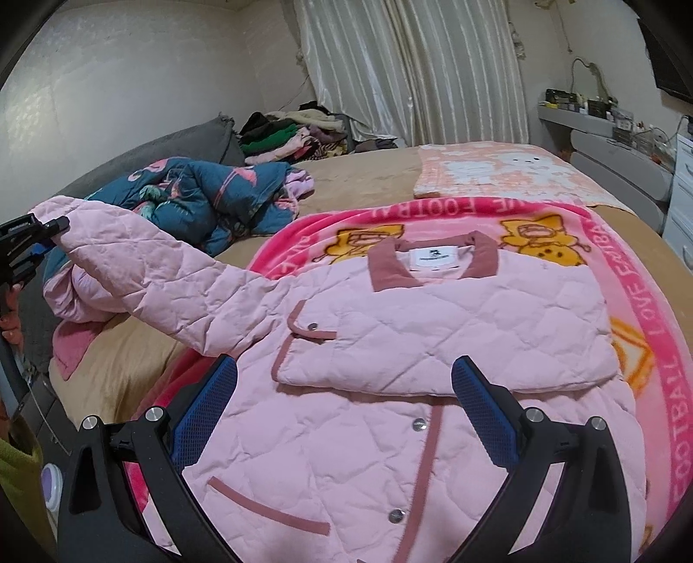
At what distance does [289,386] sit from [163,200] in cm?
87.9

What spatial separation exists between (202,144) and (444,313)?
78.33 inches

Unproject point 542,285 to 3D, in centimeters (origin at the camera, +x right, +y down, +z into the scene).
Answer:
(27.0, 0.1, 29.1)

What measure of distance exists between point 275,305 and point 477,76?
9.043 feet

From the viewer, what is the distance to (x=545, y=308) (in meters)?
0.262

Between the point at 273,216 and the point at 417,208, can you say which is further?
the point at 273,216

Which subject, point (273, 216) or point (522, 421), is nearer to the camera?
point (522, 421)

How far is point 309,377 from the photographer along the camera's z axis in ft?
0.957

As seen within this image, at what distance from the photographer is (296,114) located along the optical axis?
2.016m

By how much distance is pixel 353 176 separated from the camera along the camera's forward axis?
3.814 feet

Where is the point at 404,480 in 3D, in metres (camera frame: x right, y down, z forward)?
(0.054, 0.178, 0.189)

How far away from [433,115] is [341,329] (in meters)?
2.590

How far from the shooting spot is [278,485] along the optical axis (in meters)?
0.202

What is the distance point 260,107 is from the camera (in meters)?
2.396

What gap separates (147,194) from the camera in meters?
0.727

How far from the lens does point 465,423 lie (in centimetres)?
22.0

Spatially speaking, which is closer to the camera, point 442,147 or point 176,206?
point 176,206

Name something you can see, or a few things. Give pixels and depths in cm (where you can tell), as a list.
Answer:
- curtains (412, 69): 182.6 cm
- teal flowered quilt (204, 199): 75.5 cm
- pink cartoon blanket (650, 329)
- pink quilted jacket (390, 373): 26.5 cm
